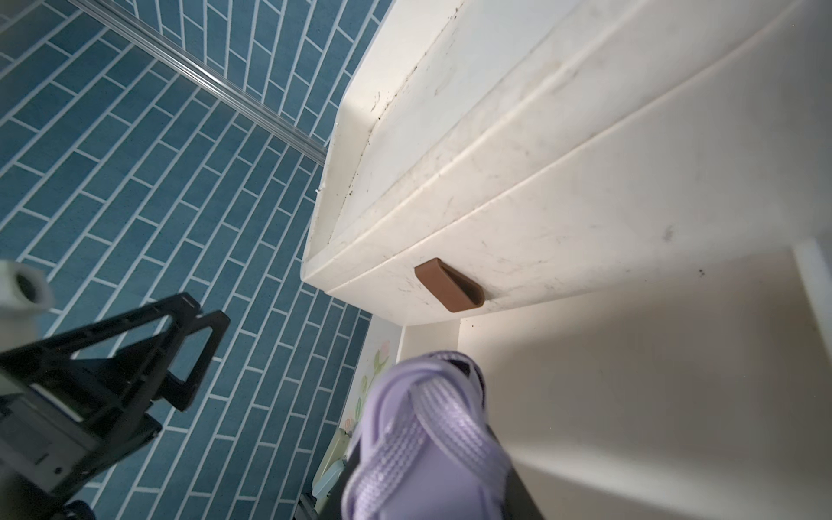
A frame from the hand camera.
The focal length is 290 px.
the lowest brown drawer handle grip opening: 0.8 in
the lowest brown drawer handle depth estimate: 5.9 in
longest extent of the lowest brown drawer handle: 1.4 in
